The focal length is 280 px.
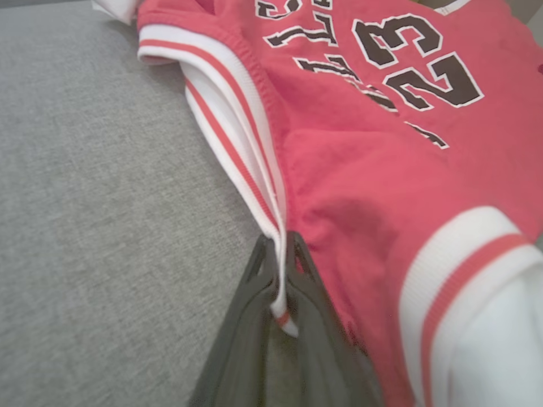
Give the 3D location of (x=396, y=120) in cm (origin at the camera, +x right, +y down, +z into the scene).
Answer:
(5.5, -3.6, 12.1)

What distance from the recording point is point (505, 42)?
0.826ft

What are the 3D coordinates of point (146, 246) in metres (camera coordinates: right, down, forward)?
(-0.043, 0.015, 0.094)

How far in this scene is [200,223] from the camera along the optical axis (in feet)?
0.341

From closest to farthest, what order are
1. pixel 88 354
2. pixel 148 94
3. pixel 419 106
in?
1. pixel 88 354
2. pixel 148 94
3. pixel 419 106

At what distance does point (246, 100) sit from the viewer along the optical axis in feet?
0.373

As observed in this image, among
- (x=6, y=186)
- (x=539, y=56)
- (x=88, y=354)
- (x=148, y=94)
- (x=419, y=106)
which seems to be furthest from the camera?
(x=539, y=56)

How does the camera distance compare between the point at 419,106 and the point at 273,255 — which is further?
the point at 419,106

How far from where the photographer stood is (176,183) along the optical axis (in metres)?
0.111

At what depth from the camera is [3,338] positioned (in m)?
0.072

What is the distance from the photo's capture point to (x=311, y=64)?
0.151 m

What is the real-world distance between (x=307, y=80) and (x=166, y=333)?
117mm

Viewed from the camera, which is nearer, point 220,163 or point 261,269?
point 261,269

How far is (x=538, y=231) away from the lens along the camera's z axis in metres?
0.146

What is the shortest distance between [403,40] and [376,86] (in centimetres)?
6.5

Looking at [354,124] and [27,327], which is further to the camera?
[354,124]

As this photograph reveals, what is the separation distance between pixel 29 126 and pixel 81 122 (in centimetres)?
1.9

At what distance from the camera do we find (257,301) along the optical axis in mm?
71

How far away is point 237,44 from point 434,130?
13.1cm

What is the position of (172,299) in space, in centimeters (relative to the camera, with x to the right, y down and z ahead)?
(-3.1, 3.1, 8.7)

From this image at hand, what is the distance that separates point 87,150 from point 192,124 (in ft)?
0.146

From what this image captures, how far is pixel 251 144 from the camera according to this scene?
0.111 meters

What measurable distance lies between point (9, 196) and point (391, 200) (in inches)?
5.00
